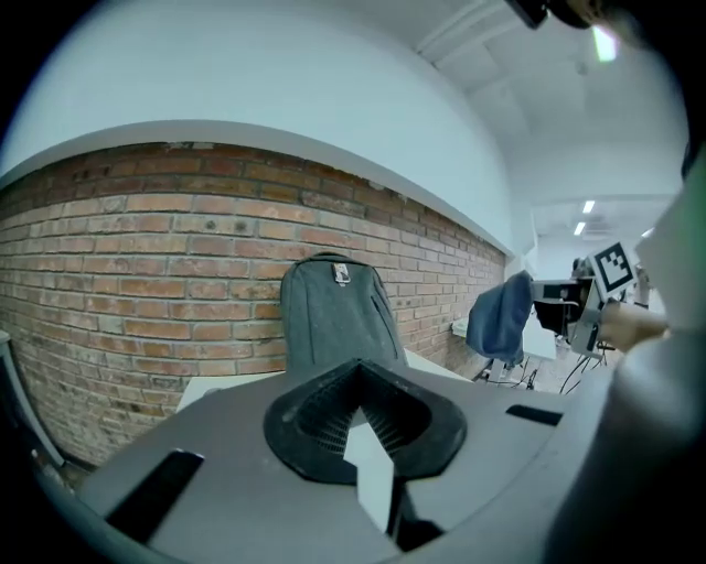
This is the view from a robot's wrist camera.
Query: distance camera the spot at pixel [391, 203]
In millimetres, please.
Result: 650
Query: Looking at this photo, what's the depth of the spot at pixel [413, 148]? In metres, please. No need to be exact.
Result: 0.51
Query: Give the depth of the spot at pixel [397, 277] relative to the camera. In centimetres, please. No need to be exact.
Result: 69
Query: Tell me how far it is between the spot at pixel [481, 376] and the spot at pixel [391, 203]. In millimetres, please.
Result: 2050
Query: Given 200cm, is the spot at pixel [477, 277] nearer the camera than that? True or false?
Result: true
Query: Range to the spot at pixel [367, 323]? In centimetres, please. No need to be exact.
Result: 37
